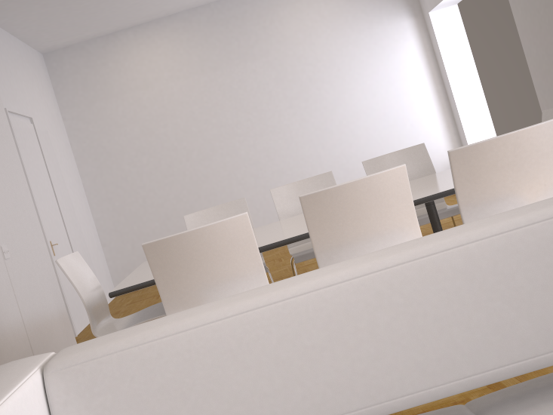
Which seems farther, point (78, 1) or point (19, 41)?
point (19, 41)

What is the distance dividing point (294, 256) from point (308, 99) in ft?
17.0

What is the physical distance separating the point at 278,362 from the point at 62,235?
6602 millimetres

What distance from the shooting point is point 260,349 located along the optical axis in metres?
1.20

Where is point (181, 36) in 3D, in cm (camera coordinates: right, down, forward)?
(-131, -236, 911)

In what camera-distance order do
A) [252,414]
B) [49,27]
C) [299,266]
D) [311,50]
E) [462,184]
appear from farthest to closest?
[311,50]
[49,27]
[299,266]
[462,184]
[252,414]

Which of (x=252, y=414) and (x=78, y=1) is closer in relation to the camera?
(x=252, y=414)

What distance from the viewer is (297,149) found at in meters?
9.27

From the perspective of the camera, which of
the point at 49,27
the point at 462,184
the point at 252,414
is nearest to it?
the point at 252,414

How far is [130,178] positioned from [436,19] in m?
4.67

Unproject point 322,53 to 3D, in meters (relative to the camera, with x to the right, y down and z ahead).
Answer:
(0.63, -2.13, 9.24)

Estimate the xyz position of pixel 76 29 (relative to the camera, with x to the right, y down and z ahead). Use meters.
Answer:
(-2.55, -2.28, 8.35)

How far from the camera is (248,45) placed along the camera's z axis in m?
9.17

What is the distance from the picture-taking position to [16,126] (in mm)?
6847

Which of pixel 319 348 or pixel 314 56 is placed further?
pixel 314 56

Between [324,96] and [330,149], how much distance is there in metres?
0.74

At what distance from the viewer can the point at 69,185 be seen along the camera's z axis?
27.6 ft

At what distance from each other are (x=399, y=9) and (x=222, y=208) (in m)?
5.57

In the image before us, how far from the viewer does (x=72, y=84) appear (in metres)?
9.05

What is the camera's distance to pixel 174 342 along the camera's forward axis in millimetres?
1205

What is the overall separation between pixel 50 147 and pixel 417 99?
195 inches

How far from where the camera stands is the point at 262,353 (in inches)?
47.2

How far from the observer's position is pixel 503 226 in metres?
1.25
